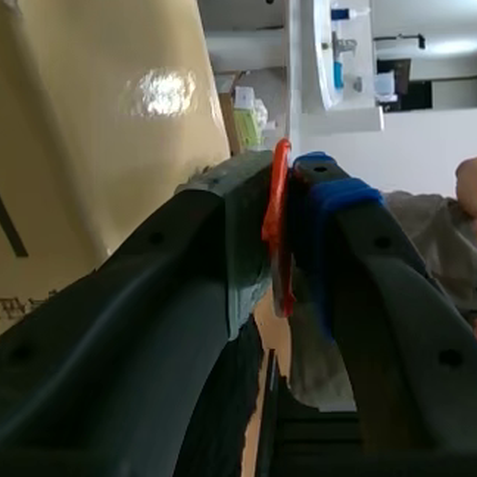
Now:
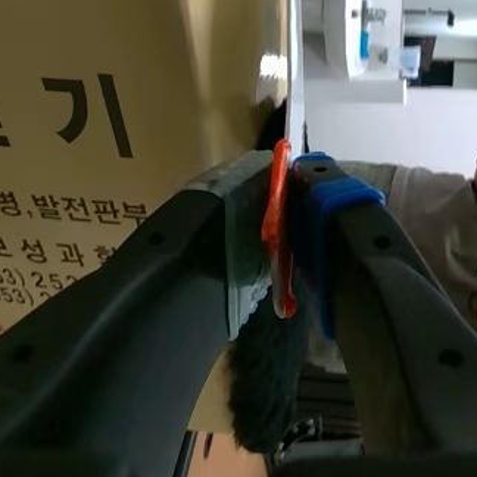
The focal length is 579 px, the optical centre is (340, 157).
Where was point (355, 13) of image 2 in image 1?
[326, 46]
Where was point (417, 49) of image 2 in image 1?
[390, 74]
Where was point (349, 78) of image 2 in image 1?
[325, 110]
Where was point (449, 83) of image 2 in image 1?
[428, 104]
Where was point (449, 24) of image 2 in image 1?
[421, 46]
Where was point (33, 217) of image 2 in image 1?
out of view
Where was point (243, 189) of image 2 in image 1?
on the gripper
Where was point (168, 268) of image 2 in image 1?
on the gripper
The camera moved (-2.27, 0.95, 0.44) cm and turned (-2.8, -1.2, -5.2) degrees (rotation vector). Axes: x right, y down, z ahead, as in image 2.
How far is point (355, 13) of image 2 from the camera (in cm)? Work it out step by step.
Same point in image 1: (326, 46)
Lens distortion: small
Without the rotation = (326, 46) rotated by (2.8, 1.2, 5.2) degrees = (350, 16)
Disparity in x = 350 - 355 = -5 px, too small to triangulate
Depth by eye ≈ 221.0 cm
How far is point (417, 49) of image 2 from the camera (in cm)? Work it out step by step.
Same point in image 1: (390, 74)
Lens distortion: small
Without the rotation = (390, 74) rotated by (2.8, 1.2, 5.2) degrees = (411, 50)
Disparity in x = 411 - 417 = -6 px, too small to triangulate
Depth by eye ≈ 248.2 cm
